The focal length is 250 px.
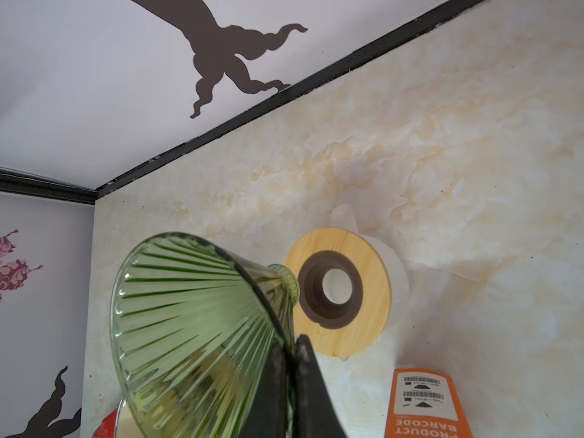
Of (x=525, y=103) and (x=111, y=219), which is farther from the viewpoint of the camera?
(x=111, y=219)

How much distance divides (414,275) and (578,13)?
0.28 meters

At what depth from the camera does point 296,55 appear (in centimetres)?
36.2

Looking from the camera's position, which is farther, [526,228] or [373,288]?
[526,228]

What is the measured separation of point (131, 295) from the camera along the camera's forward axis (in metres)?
0.11

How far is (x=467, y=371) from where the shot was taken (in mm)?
244

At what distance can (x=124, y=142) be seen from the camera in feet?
1.69

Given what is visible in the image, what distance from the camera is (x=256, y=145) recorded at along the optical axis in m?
0.41

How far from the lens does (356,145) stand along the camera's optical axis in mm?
321

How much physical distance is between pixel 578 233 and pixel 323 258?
0.717ft

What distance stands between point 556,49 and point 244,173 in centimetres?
38.6

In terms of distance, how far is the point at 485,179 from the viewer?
25.1cm

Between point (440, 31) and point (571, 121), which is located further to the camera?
point (440, 31)

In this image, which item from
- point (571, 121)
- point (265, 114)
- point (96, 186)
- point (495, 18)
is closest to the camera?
point (571, 121)

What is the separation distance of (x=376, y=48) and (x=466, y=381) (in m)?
0.38

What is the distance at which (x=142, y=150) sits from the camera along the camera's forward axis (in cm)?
55.0

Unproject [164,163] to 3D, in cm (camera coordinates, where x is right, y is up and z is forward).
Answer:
(-28.1, 11.5, 54.2)

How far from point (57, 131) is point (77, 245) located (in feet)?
1.05

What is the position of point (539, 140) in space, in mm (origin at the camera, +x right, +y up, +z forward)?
(234, 70, 233)

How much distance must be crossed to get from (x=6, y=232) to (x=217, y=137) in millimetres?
535

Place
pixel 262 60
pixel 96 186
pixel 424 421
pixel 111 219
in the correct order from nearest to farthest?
1. pixel 424 421
2. pixel 262 60
3. pixel 111 219
4. pixel 96 186

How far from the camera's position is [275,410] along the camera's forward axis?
63 millimetres

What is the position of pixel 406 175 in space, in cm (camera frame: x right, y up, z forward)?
(13.2, 4.8, 28.7)
